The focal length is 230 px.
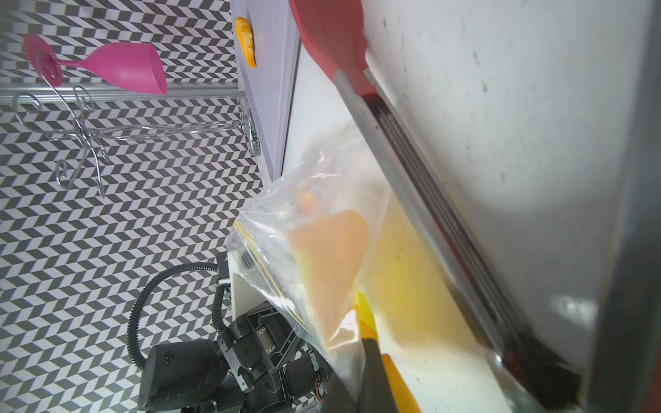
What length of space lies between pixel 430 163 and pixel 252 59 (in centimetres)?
32.1

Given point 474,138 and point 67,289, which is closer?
point 474,138

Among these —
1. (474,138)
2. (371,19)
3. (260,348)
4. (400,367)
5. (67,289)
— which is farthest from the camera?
(67,289)

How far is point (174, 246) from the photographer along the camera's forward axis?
687mm

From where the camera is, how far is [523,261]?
2.48 inches

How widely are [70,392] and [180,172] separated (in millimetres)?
568

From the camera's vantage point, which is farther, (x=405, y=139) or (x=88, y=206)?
(x=88, y=206)

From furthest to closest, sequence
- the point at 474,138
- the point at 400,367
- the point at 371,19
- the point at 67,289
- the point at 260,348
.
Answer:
the point at 67,289
the point at 260,348
the point at 400,367
the point at 371,19
the point at 474,138

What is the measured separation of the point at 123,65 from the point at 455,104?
64.2 cm

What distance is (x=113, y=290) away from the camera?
618mm

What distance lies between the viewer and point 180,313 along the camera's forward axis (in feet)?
2.246

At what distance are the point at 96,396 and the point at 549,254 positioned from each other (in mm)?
967

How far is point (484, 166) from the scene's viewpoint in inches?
2.45

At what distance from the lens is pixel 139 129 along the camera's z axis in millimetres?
657

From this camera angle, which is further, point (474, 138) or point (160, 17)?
point (160, 17)

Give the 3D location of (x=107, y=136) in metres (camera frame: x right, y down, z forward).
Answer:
(-0.636, -0.195, 0.627)

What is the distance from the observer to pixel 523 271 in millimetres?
64

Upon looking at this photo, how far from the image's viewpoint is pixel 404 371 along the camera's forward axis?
5.63 inches

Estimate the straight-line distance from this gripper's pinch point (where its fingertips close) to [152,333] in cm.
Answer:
82.0

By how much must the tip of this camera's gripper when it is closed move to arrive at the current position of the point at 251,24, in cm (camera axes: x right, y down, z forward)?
(-11.6, -26.5, 18.7)

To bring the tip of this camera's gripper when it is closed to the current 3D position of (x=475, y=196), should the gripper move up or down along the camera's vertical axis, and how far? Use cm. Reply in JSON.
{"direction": "up", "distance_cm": 5.6}

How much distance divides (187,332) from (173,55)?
0.740 meters

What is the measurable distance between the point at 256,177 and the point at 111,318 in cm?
52.5

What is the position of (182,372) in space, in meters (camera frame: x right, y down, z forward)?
(-0.183, 0.171, 0.264)

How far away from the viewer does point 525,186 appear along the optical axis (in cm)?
5.6

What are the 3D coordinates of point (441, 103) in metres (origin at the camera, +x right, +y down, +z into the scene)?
(0.029, -0.030, 0.067)

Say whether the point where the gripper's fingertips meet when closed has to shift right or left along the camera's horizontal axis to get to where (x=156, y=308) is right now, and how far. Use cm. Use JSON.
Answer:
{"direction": "left", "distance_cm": 53.5}
